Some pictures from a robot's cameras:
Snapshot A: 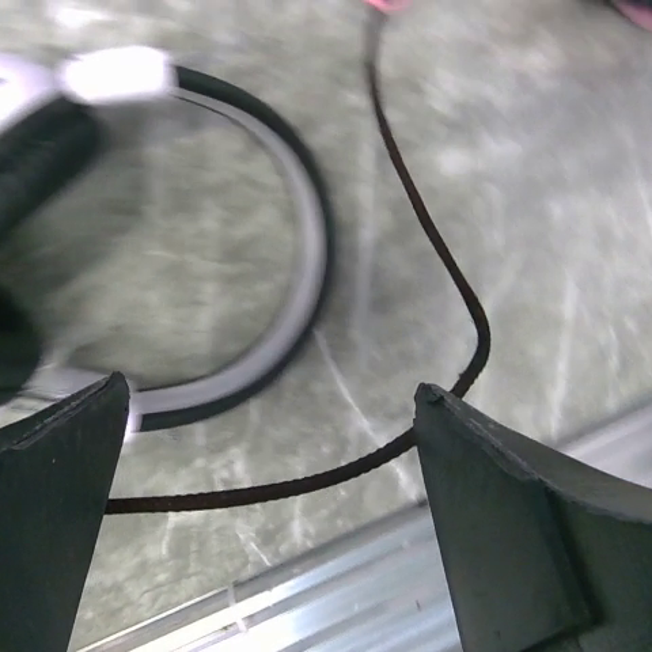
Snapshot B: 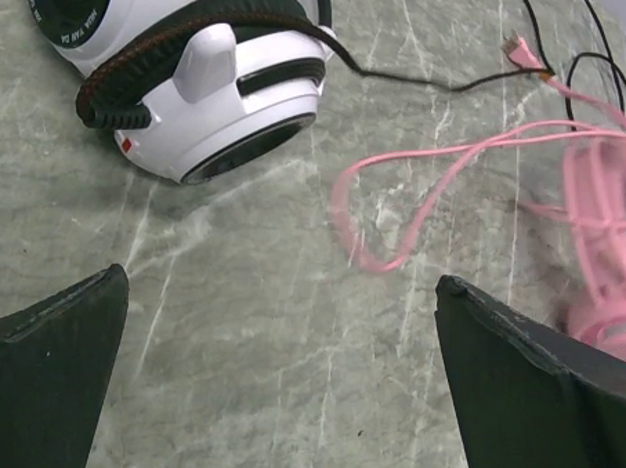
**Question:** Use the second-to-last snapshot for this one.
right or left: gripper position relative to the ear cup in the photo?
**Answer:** Right.

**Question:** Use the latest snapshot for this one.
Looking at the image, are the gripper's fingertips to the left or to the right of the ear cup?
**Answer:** Right.

